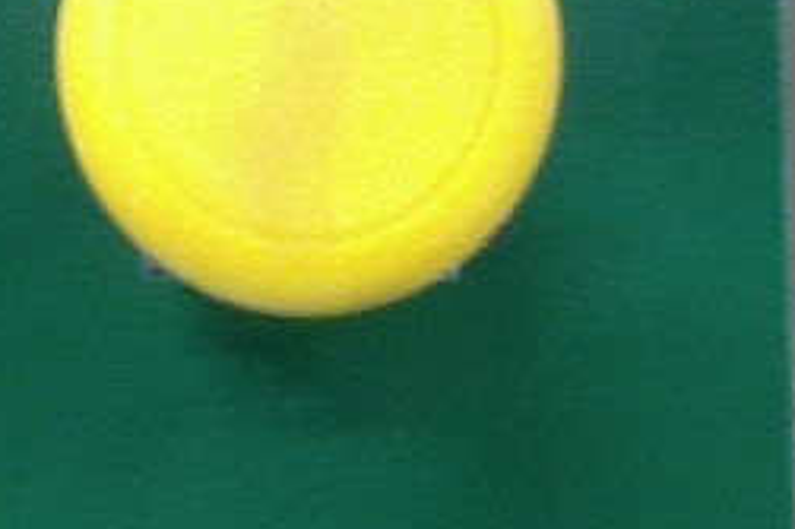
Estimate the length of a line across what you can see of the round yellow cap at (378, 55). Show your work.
Real size ≈ 4.6 cm
Edge pixels: (58, 55), (559, 55)
Size in the image = 559 - 58 = 501 px
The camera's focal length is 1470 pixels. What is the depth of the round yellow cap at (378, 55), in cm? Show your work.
Depth = focal length × real size / size in the image = 1470 × 4.6 / 501 = 13.5 cm
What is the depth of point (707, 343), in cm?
18.3
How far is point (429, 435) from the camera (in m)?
0.184
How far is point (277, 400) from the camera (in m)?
0.183
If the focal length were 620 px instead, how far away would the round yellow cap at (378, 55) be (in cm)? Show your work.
Depth = focal length × real size / size in the image = 620 × 4.6 / 501 = 5.7 cm
